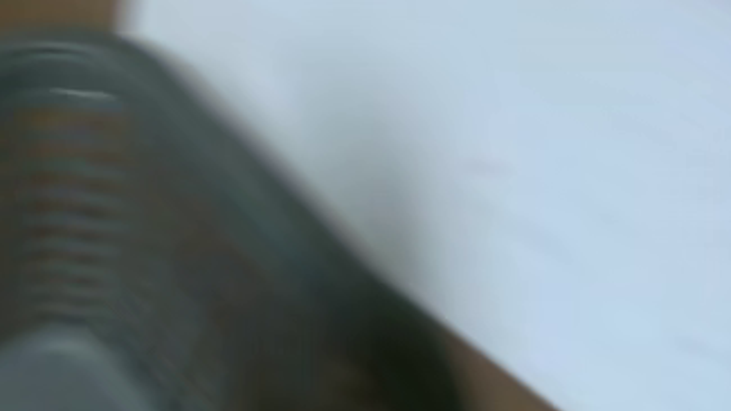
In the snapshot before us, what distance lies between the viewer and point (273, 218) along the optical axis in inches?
13.08

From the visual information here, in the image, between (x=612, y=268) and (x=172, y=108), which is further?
(x=612, y=268)

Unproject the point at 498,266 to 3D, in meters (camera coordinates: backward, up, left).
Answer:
(-0.599, -0.049, -0.101)

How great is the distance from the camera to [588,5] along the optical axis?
0.46 m

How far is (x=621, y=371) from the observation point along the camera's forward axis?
0.59 metres

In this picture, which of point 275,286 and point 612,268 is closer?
point 275,286

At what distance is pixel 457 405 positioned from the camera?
31.3 cm

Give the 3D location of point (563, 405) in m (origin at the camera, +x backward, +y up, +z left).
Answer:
(-0.639, -0.169, -0.163)

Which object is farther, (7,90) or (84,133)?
(84,133)

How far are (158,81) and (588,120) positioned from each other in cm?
27.8

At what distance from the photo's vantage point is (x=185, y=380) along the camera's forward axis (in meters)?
0.46

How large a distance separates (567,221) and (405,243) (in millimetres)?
146

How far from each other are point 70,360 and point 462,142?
0.33 m

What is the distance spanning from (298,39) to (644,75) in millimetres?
254

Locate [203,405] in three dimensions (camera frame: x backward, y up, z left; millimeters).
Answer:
(-451, -128, 103)

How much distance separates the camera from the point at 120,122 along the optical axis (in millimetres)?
375

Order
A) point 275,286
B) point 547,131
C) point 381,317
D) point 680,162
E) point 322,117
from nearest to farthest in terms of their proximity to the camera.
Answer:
point 381,317 < point 275,286 < point 680,162 < point 547,131 < point 322,117

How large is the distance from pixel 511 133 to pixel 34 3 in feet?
1.22

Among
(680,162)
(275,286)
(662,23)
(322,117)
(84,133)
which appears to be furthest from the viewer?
(322,117)

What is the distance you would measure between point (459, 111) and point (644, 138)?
0.12 meters

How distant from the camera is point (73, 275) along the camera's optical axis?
1.516ft

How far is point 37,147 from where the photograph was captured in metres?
0.38

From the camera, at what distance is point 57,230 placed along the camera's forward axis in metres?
0.43
